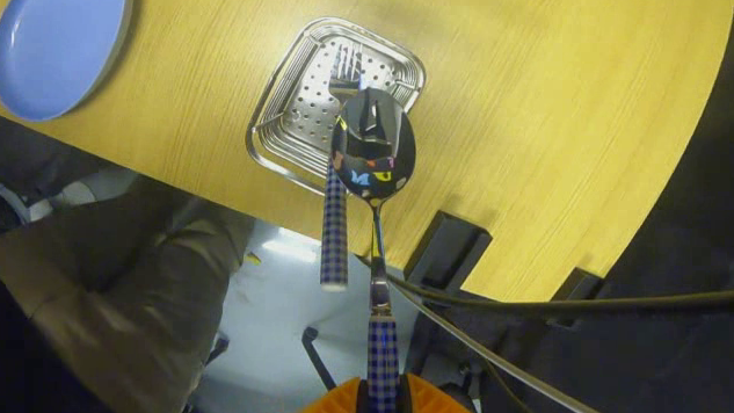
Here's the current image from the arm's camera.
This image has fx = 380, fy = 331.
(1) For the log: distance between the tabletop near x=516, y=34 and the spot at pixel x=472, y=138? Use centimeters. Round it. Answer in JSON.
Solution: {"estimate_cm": 11}
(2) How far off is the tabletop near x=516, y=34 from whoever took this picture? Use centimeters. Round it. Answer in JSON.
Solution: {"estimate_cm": 27}
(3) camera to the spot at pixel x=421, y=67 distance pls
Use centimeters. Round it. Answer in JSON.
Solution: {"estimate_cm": 20}
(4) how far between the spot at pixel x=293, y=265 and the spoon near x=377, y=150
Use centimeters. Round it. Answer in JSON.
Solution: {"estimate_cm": 110}
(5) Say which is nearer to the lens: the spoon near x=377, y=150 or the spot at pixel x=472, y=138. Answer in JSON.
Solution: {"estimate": "spoon near x=377, y=150"}
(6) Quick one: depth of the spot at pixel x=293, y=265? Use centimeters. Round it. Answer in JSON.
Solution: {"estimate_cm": 121}
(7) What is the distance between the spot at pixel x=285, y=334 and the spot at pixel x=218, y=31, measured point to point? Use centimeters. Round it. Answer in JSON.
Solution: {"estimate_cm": 128}
